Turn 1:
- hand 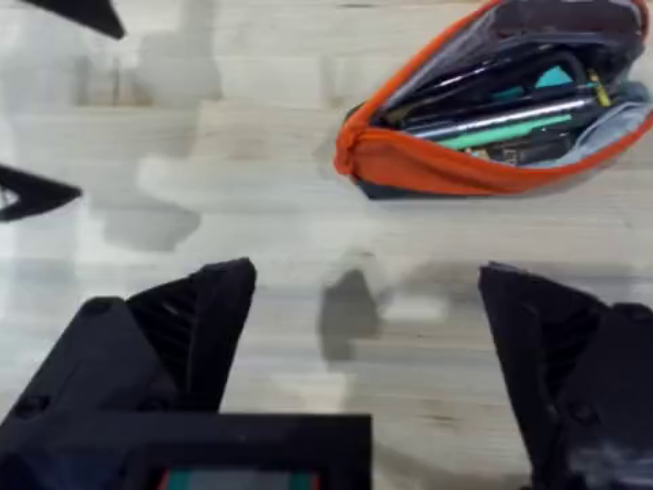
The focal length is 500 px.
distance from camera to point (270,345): 41.0 centimeters
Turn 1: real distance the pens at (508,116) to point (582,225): 10.5 centimeters
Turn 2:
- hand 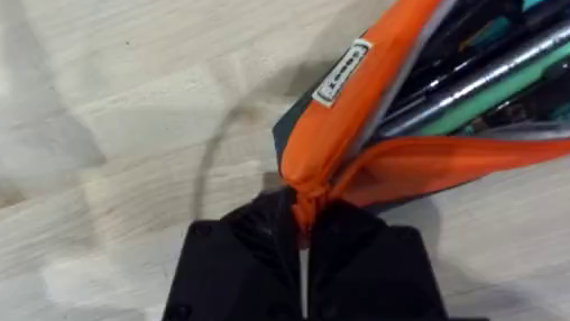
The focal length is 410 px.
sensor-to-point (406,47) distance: 20.4 centimeters
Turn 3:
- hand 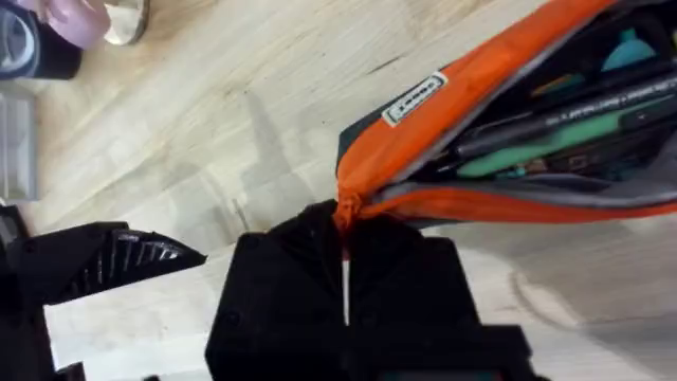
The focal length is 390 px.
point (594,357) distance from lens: 26.9 centimeters
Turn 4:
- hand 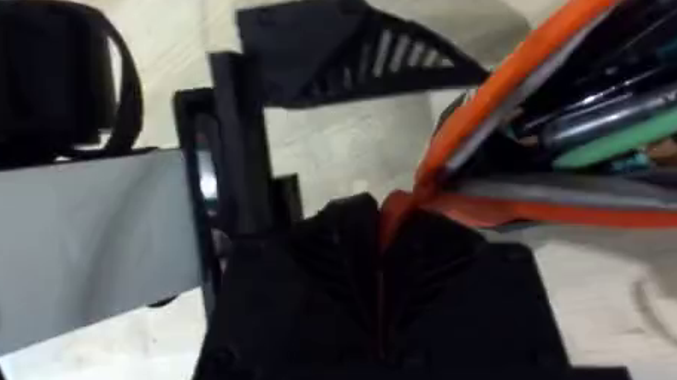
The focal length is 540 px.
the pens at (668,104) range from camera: 21.0 centimeters
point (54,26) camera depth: 22.6 centimeters
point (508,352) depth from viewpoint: 11.2 centimeters
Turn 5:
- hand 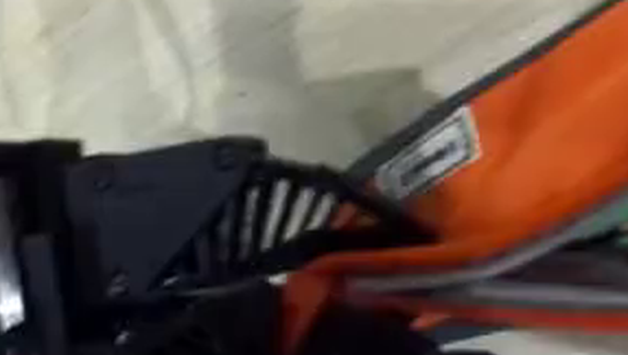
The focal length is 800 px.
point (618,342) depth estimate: 28.4 centimeters
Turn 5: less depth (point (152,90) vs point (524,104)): point (524,104)
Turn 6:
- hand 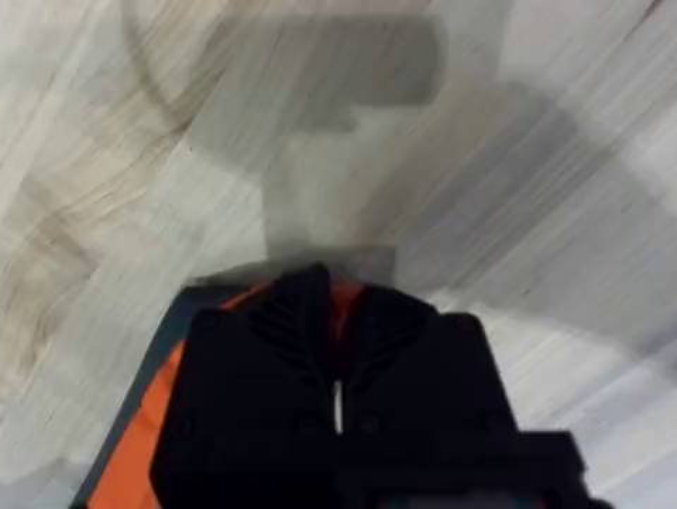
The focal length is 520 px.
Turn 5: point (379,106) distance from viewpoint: 31.4 centimeters
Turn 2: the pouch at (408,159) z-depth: 20.3 centimeters
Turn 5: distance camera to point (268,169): 21.9 centimeters
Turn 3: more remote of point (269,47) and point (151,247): point (269,47)
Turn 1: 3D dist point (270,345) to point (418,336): 12.0 centimeters
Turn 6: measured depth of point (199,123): 20.7 centimeters
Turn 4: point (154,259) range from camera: 20.9 centimeters
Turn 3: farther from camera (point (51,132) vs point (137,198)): point (51,132)
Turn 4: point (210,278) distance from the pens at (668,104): 19.8 centimeters
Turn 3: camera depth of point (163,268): 24.8 centimeters
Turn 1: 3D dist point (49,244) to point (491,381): 39.0 centimeters
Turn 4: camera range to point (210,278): 22.3 centimeters
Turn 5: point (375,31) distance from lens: 30.9 centimeters
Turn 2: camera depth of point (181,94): 25.9 centimeters
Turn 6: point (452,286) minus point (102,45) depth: 3.7 centimeters
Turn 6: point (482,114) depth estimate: 19.7 centimeters
